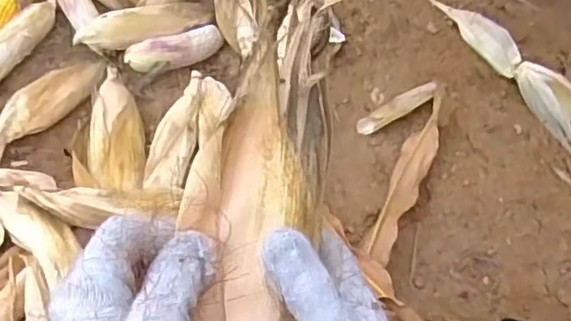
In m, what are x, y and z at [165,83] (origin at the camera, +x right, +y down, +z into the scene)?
(-0.203, -0.130, 1.061)

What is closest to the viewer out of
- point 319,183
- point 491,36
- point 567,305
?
point 319,183

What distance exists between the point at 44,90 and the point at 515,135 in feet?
2.431

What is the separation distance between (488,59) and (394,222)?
0.362m

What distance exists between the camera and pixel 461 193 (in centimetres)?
94.5

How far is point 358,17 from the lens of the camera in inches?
44.82

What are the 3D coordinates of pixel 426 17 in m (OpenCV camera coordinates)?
(0.238, -0.243, 1.081)

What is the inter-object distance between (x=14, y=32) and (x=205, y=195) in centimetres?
88.8

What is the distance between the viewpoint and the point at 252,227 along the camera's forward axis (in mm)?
359

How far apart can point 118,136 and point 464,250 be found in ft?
1.762

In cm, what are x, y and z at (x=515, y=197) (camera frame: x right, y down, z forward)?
(32.1, 5.1, 91.5)

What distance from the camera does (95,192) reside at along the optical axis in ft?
2.840

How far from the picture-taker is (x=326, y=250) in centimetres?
39.1

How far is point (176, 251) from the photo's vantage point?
339 mm

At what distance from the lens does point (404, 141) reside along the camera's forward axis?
1.000 meters

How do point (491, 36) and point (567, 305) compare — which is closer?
point (567, 305)

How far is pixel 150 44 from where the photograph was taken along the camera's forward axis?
1.067m

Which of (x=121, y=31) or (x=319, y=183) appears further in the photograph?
(x=121, y=31)

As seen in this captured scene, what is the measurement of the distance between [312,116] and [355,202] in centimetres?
62.7

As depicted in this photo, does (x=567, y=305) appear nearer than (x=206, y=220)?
No

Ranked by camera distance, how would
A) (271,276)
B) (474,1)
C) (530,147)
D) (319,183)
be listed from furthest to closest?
1. (474,1)
2. (530,147)
3. (319,183)
4. (271,276)

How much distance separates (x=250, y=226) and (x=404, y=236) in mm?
621

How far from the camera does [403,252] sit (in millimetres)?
934
